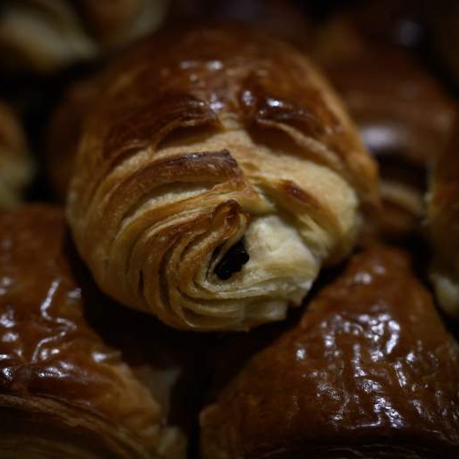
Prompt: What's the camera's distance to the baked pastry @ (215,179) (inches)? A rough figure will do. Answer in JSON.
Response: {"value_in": 9}

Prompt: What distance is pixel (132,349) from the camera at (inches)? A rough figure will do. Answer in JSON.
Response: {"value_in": 10}

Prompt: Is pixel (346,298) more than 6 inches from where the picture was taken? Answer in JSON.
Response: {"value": true}

